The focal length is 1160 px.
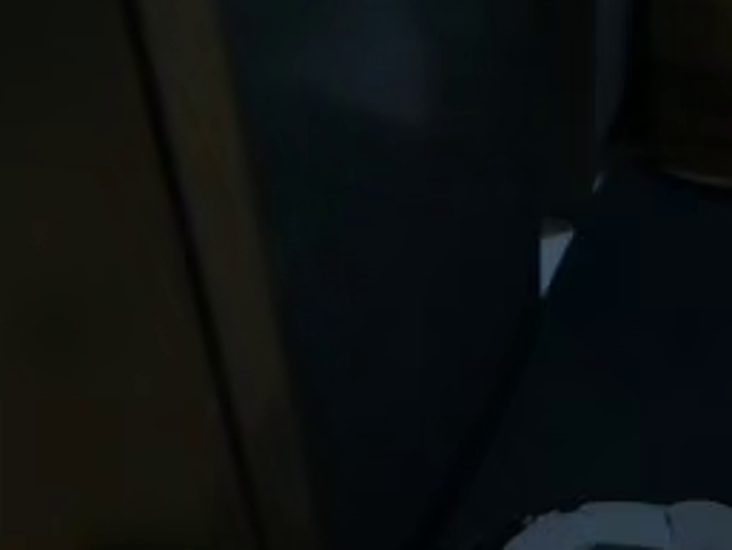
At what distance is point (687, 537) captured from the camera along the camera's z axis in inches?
2.75

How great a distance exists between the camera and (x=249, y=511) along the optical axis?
35.89 inches

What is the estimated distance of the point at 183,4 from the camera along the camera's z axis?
675 mm

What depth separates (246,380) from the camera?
0.827 metres

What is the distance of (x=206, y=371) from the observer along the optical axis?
837mm

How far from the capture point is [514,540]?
73 mm

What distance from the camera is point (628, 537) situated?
70 mm

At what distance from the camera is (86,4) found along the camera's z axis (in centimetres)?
70.2

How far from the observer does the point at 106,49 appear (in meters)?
0.715
